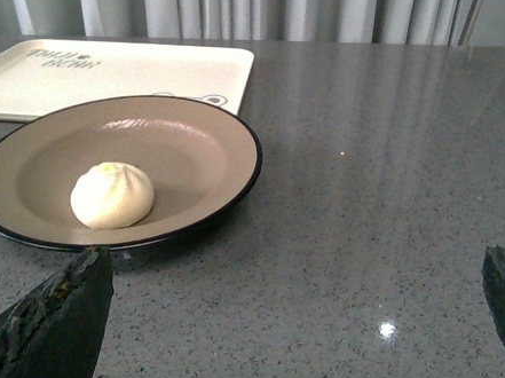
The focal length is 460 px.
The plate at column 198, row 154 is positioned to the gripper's left.
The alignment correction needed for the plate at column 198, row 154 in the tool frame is 6 cm left and 14 cm down.
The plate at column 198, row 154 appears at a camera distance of 41 cm.
